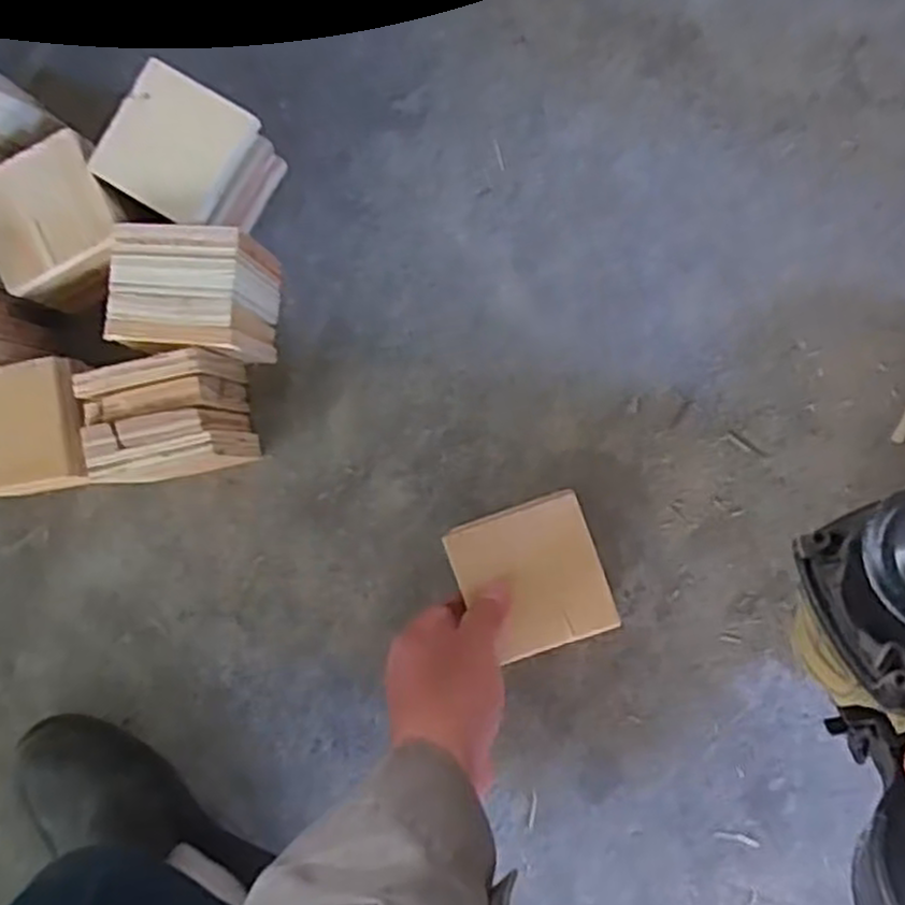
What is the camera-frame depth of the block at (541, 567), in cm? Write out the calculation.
Edge pixels: (508, 508), (557, 648)
Physical size across the view ≈ 9.6 cm
Size in pixels = √((557 − 508)² + (648 − 508)²) = 148 px
Focal length ≈ 810 px
Depth = focal length × physical size ÷ size in pixels = 810 × 9.6 ÷ 148 = 52.5 cm
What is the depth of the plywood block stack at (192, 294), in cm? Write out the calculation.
Edge pixels: (107, 292), (281, 292)
Physical size across the view ≈ 12.9 cm
Size in pixels = 281 − 107 = 174 px
Depth = focal length × physical size ÷ size in pixels = 810 × 12.9 ÷ 174 = 60.1 cm
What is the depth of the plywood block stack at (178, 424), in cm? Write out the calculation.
Edge pixels: (80, 434), (249, 403)
Physical size across the view ≈ 12.7 cm
Size in pixels = √((249 − 80)² + (434 − 403)²) = 172 px
Depth = focal length × physical size ÷ size in pixels = 810 × 12.7 ÷ 172 = 59.8 cm
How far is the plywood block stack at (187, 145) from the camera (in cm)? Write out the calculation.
Edge pixels: (114, 113), (267, 203)
Physical size across the view ≈ 13.3 cm
Size in pixels = √((267 − 114)² + (203 − 113)²) = 178 px
Depth = focal length × physical size ÷ size in pixels = 810 × 13.3 ÷ 178 = 60.5 cm
